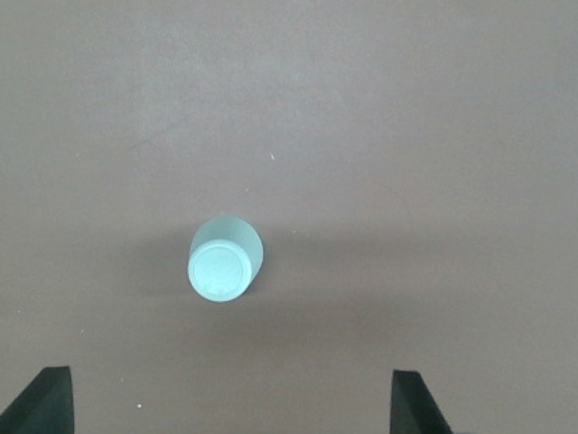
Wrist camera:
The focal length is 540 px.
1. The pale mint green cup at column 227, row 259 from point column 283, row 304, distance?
12.0cm
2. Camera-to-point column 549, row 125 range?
55.3cm
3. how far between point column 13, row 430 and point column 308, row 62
47.1cm
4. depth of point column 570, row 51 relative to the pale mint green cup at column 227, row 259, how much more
7.2cm
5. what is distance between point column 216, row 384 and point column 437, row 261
26.5cm
